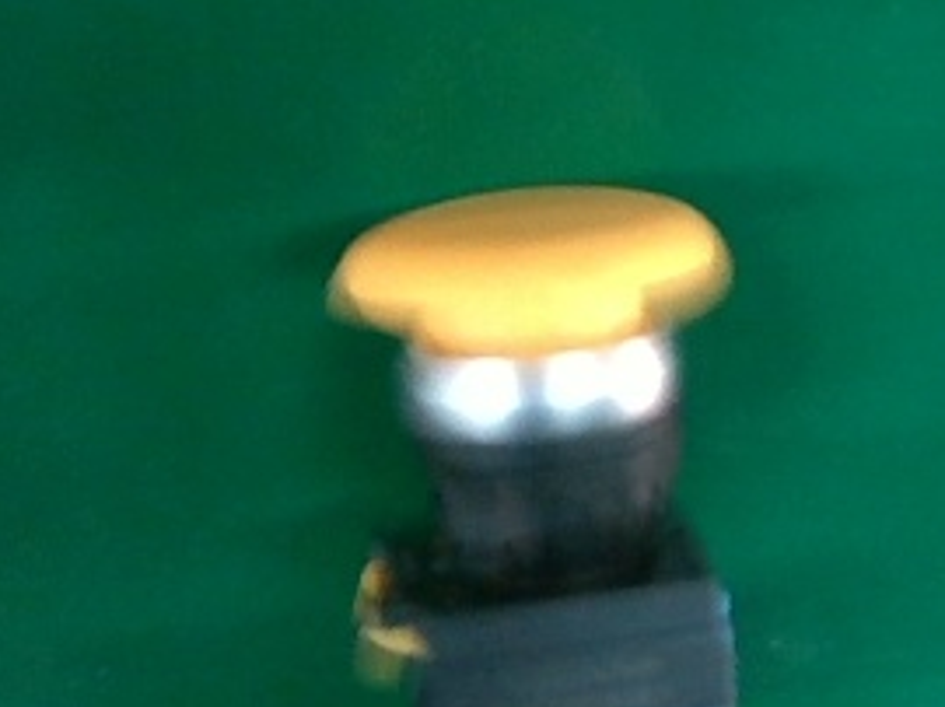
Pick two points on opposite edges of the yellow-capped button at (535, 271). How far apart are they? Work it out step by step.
Physical span ≈ 4.2 cm
Edge pixels: (337, 271), (729, 271)
Span in pixels = 729 - 337 = 392 px
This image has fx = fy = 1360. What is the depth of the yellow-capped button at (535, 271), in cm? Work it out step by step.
Depth = focal length · physical span / span in pixels = 1360 · 4.2 / 392 = 14.6 cm
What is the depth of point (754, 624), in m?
0.183
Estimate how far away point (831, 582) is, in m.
0.183
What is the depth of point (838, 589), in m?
0.184
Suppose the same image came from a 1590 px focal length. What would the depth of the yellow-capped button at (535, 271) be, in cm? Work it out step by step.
Depth = focal length · physical span / span in pixels = 1590 · 4.2 / 392 = 17.0 cm
